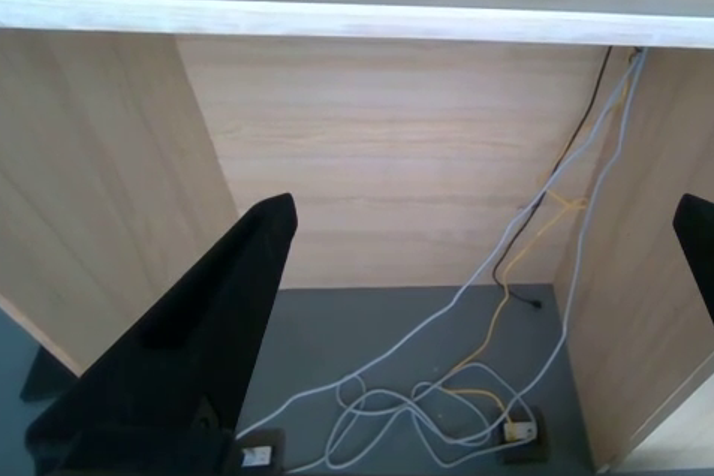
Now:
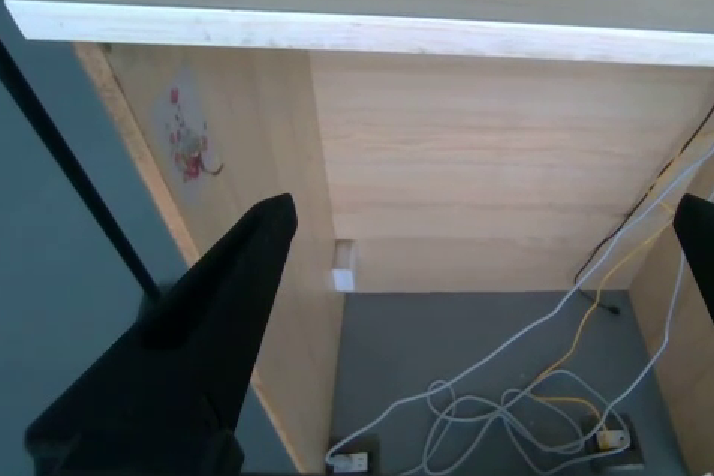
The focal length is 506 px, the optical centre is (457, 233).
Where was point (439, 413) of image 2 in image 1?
[346, 407]
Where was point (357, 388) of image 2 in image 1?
[267, 381]
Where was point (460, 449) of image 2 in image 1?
[364, 441]
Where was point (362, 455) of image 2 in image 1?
[266, 449]
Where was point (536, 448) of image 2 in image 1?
[441, 440]
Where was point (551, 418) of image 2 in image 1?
[459, 410]
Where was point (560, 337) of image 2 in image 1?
[478, 331]
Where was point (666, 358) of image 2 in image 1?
[578, 351]
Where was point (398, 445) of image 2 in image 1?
[303, 436]
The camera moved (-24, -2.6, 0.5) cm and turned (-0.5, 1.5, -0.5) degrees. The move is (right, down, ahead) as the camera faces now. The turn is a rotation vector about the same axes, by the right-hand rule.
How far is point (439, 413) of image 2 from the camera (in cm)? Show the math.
Match in image 1: (346, 407)
Lens distortion: small
Corrected for the turn = (346, 407) rotated by (0.5, -1.5, 0.5) degrees = (331, 402)
Disparity in x = 331 - 439 = -108 px
Pixels from centre = 331 - 457 = -126 px
Depth = (focal length * move right - pixels from centre * move ahead) / disparity = (506 * (-24) - (-126) * 0.5) / (-108) = (-12144 - (-63)) / (-108) = -12081 / (-108) = 111.9 cm
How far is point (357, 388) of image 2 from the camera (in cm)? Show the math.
Match in image 1: (267, 381)
Lens distortion: small
Corrected for the turn = (267, 381) rotated by (0.5, -1.5, 0.5) degrees = (251, 376)
Disparity in x = 251 - 357 = -106 px
Pixels from centre = 251 - 457 = -206 px
Depth = (focal length * move right - pixels from centre * move ahead) / disparity = (506 * (-24) - (-206) * 0.5) / (-106) = (-12144 - (-103)) / (-106) = -12041 / (-106) = 113.6 cm
